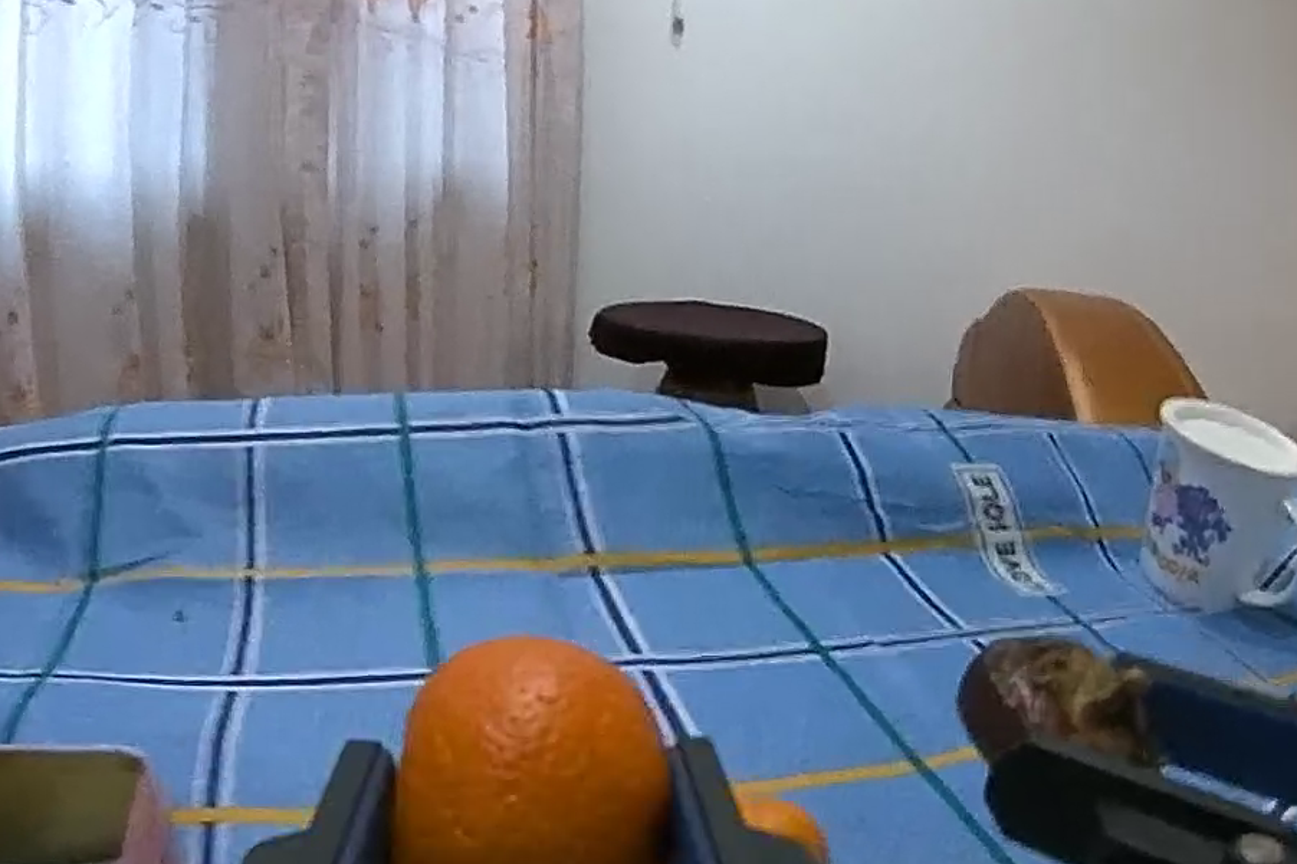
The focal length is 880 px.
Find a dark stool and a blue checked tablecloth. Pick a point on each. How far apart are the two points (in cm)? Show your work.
Dark stool: pixel (702, 345), depth ~ 202.1 cm
Blue checked tablecloth: pixel (319, 564), depth ~ 39.1 cm
Offset in the image plane ~ 69.7 cm
Depth offset = 202.1 - 39.1 = 163.0 cm
Total distance = sqrt(offset in the image plane**2 + depth offset**2) = sqrt(69.7**2 + 163.0**2) = 177.3 cm
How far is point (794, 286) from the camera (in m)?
2.417
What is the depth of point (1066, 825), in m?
0.113
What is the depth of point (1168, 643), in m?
0.349
